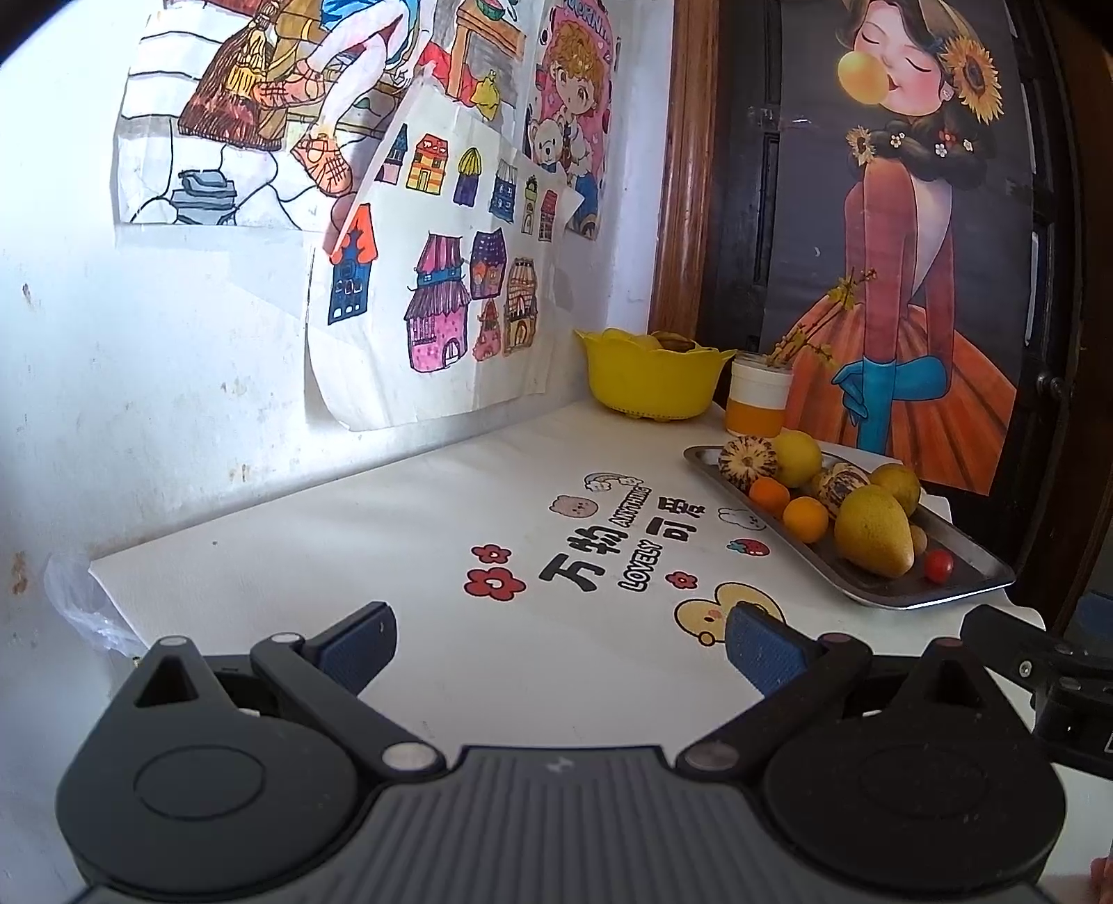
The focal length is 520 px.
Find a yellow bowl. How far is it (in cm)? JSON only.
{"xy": [639, 381], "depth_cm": 59.5}
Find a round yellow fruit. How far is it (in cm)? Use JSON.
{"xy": [798, 453], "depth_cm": 42.8}
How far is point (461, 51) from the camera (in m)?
0.30
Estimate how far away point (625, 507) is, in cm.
36.9
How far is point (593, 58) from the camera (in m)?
0.49
